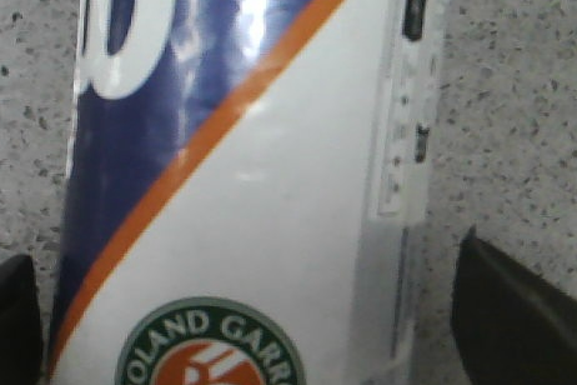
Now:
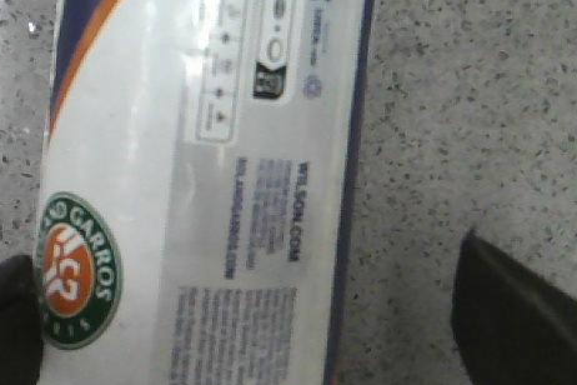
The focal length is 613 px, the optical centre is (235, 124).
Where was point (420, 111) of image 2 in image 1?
hidden
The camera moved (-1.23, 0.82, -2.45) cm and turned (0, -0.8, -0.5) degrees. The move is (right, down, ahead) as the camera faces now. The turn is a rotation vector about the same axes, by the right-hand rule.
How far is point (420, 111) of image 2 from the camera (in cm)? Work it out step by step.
Match in image 1: hidden, so can't triangulate
Estimated depth ≈ 20.2 cm
